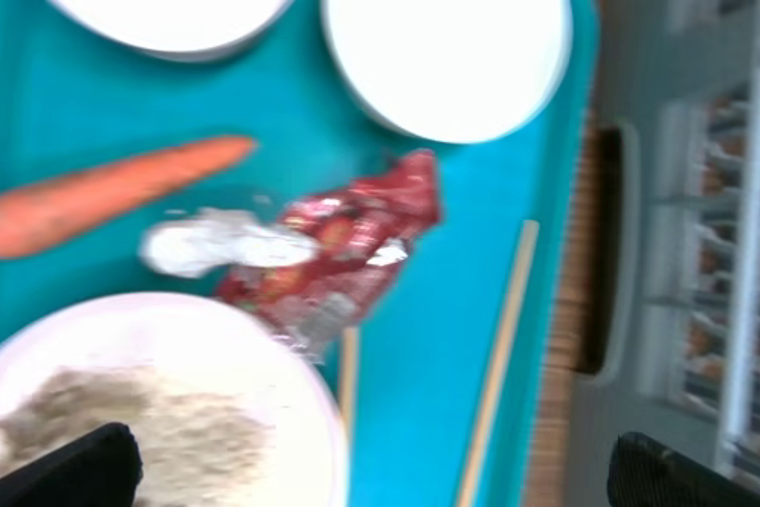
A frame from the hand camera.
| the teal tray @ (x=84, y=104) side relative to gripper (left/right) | Left |
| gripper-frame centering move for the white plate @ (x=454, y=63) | Right: 1.5 inches, up: 2.4 inches |
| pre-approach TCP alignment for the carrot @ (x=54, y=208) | Left: 5.5 inches, up: 0.2 inches |
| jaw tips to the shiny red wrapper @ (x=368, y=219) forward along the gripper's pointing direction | 6.4 inches |
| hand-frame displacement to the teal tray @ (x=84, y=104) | Left: 5.5 inches, up: 1.7 inches, forward: 7.1 inches |
